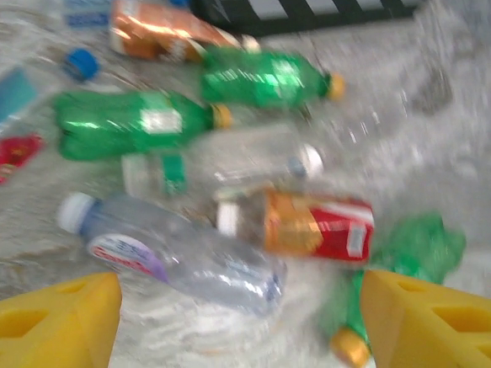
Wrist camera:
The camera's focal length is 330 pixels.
State whether the yellow cap near (336, 90) appears to the left or right of the gripper in the photo. Return JSON.
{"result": "right"}
From the camera's view, compared with the white cap near (74, 208), is the yellow cap near (336, 90) right or left? Return JSON.
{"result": "right"}
Looking at this photo, which direction (right or left) should the gripper shift to avoid the green bottle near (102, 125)? Return JSON.
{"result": "right"}
Against the white cap near (74, 208) as a reference, what is the depth of the yellow cap near (336, 90) relative to the camera? Answer farther or closer. Return JSON.
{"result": "farther"}
Quick one: in the image, is the yellow cap near (336, 90) down or up from the white cap near (74, 208)? Return JSON.
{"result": "up"}
In the wrist camera image, which vertical direction is the white cap near (74, 208) from the green bottle? Reply with down or up. Return JSON.
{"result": "down"}
